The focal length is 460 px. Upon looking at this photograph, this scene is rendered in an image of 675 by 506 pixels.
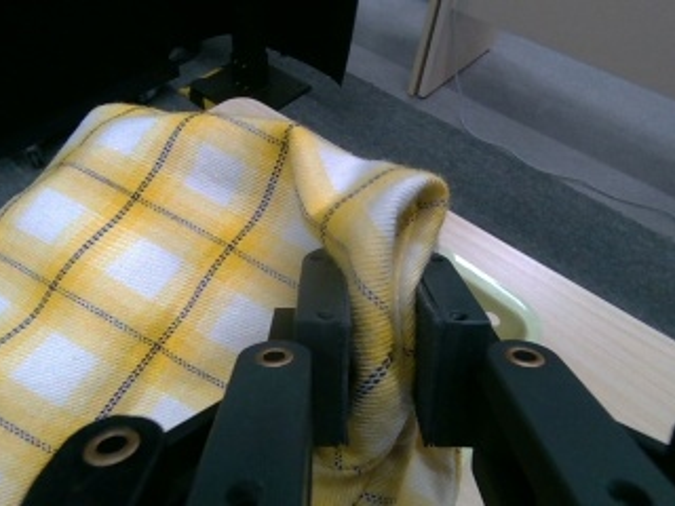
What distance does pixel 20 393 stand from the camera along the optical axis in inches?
3.08

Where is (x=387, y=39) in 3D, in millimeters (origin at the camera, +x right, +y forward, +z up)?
(213, 1972, 922)

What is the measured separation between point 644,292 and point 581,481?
57.15 inches

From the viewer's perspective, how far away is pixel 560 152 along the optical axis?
159.8 cm

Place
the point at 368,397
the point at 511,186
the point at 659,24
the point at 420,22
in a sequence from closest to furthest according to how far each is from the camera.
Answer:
1. the point at 368,397
2. the point at 659,24
3. the point at 511,186
4. the point at 420,22

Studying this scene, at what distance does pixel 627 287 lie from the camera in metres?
1.255

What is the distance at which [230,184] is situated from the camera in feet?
0.327

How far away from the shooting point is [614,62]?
1288mm

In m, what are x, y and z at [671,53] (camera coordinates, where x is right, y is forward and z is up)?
(0.863, 1.193, 0.515)

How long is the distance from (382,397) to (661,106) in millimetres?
2284

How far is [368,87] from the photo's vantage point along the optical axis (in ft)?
5.683

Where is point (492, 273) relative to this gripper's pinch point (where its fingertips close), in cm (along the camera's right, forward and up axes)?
(11.0, 23.4, -0.9)

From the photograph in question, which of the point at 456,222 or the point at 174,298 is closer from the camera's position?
the point at 174,298

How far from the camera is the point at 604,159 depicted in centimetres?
160.1

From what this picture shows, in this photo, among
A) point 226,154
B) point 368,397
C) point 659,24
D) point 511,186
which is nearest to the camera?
point 368,397

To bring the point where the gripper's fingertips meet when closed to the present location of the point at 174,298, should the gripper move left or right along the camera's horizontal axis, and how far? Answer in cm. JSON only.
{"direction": "left", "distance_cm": 3.9}

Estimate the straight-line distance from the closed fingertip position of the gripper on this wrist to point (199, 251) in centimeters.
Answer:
4.0

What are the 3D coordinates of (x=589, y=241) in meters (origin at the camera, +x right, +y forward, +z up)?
(0.736, 1.349, 0.034)

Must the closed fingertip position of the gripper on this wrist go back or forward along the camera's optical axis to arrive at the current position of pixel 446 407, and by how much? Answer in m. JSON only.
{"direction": "back", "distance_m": 0.038}

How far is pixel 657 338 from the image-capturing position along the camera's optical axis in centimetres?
32.5

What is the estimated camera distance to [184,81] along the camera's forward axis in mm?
1596

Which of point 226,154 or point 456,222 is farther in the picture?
point 456,222

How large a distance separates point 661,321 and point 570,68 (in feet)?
4.115

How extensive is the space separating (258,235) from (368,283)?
2.9 centimetres

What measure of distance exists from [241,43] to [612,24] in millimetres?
1065

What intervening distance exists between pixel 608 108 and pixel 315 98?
3.778 feet

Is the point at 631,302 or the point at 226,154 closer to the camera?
the point at 226,154
